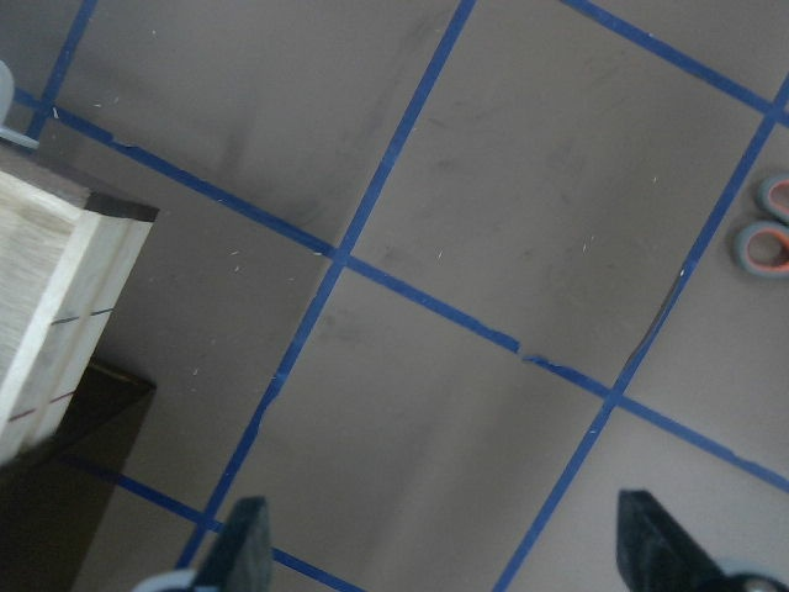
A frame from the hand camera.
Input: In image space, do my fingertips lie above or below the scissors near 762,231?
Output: below
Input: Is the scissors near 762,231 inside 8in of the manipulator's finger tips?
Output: no
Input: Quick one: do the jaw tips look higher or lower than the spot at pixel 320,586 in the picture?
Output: higher
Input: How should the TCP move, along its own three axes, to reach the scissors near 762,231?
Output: right by 10.1in / up by 3.1in / forward by 10.8in
